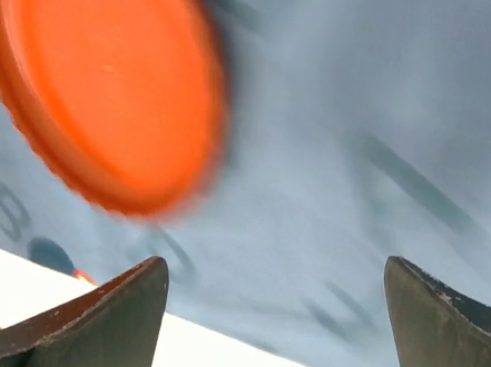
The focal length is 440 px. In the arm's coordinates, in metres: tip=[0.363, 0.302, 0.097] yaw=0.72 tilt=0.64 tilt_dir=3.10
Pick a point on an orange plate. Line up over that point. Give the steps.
Orange plate: at (98, 80)
Going straight down, the gripper lands at: (350, 188)
Error right in the picture ≈ -0.156 m
Error up in the picture ≈ 0.037 m
Picture right, in the arm's axes = (cos(yaw), sin(yaw)) = (cos(0.72), sin(0.72)) = (0.752, 0.659)
Picture up, in the arm's axes = (-sin(yaw), cos(yaw)) = (-0.659, 0.752)
Move = error right · picture right + error up · picture up = -0.156 · (0.752, 0.659) + 0.037 · (-0.659, 0.752) = (-0.142, -0.075) m
Goal = tip + move = (0.363, 0.302) + (-0.142, -0.075) = (0.221, 0.227) m
Distance to move = √((-0.142)² + (-0.075)²) = 0.161 m
Already lined up (within 0.02 m)? 0.161 ≥ 0.02, so no
